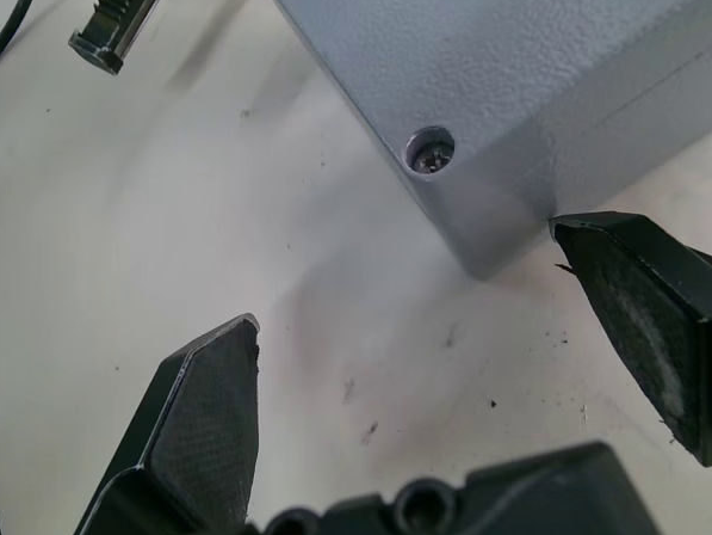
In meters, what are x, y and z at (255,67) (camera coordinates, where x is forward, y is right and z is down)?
(0.164, -0.036, -0.071)

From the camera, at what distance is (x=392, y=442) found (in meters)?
0.111

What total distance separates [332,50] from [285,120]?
0.074m

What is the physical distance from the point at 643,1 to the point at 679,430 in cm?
6.3

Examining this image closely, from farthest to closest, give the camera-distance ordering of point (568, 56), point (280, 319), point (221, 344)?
point (280, 319)
point (221, 344)
point (568, 56)

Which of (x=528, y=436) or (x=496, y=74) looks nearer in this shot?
(x=496, y=74)

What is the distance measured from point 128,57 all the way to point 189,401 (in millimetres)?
159

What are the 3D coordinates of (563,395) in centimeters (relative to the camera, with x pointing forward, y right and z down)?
(10.5, 4.7, 2.9)

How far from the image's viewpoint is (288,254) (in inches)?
5.37

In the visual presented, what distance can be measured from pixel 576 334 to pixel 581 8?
70 millimetres

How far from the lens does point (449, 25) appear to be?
0.072m

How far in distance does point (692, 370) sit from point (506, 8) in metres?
0.059

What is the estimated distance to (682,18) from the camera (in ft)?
0.205

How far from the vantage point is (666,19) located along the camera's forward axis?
0.203ft

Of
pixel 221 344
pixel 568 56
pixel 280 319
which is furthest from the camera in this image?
pixel 280 319

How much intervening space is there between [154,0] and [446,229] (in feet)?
0.471

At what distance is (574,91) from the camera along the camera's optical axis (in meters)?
0.065

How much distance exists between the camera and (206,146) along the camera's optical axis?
15.8cm

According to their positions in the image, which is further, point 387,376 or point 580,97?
point 387,376

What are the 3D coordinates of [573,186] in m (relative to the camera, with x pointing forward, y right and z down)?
(0.092, 0.043, -0.016)

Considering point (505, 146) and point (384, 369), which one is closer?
point (505, 146)

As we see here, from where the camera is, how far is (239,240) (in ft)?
0.466

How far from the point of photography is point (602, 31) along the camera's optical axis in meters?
0.063
